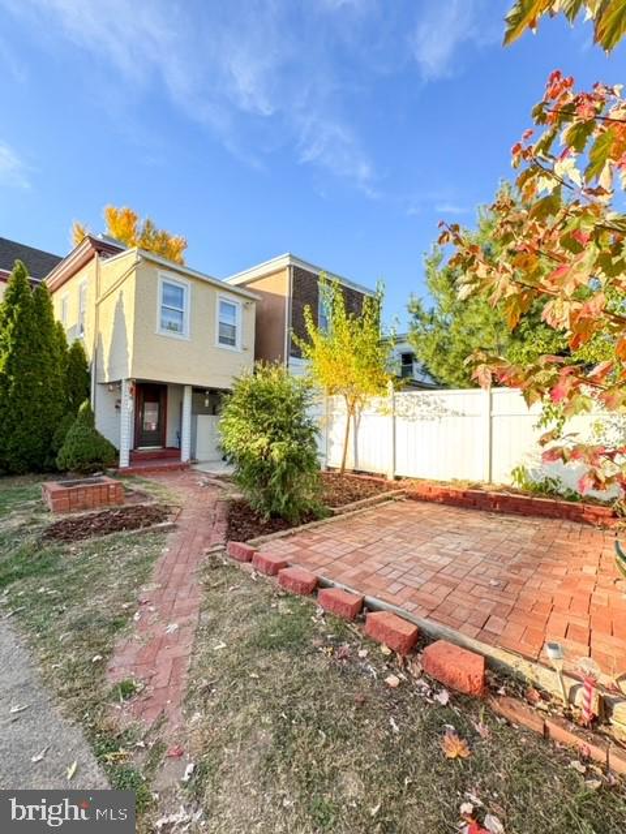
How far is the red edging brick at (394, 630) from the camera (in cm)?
238.1
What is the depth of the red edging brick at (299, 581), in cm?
310.5
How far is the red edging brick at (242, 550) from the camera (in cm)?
382.4
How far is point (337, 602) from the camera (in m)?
2.748
